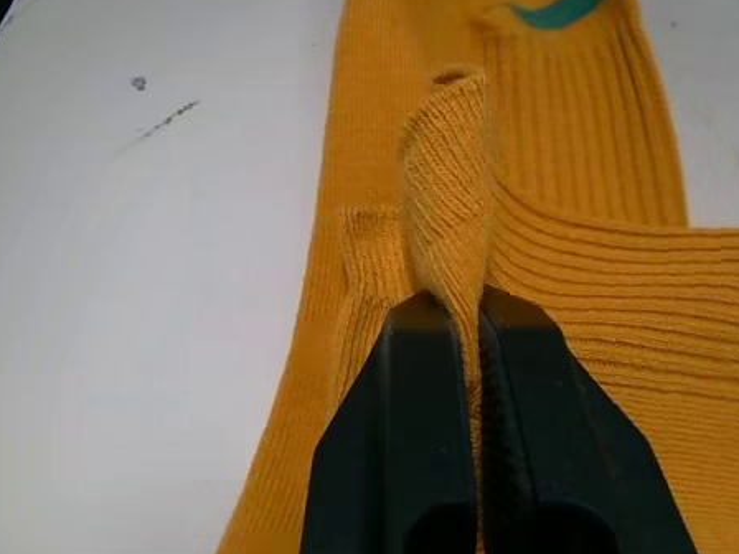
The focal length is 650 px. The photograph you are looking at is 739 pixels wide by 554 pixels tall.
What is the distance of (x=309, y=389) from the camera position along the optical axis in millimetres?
107

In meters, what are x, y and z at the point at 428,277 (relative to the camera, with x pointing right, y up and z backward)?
(0.008, 0.000, -0.088)

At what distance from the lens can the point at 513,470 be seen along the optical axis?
6.4cm

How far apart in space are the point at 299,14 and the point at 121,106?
0.174 feet

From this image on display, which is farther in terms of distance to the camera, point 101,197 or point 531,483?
point 101,197

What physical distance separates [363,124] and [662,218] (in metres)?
0.062

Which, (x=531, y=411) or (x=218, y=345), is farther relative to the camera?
(x=218, y=345)

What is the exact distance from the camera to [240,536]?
99 millimetres

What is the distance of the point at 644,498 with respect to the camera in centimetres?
6.1

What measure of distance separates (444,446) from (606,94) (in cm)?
11.1

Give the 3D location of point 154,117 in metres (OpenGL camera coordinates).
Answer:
(-0.050, 0.037, -0.149)

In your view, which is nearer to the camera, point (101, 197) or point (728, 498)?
point (728, 498)

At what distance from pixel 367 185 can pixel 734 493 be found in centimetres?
7.9

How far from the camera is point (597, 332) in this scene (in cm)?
10.9

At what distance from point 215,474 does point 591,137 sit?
0.101 metres

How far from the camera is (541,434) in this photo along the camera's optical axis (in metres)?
0.065

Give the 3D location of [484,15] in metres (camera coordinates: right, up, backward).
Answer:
(0.028, 0.063, -0.151)

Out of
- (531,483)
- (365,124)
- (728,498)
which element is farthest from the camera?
(365,124)

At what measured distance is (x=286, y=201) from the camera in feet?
0.467

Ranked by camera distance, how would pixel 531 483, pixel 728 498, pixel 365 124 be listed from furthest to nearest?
pixel 365 124 > pixel 728 498 > pixel 531 483

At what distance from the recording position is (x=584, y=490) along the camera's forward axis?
61 mm

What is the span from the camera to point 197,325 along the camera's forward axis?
128 mm
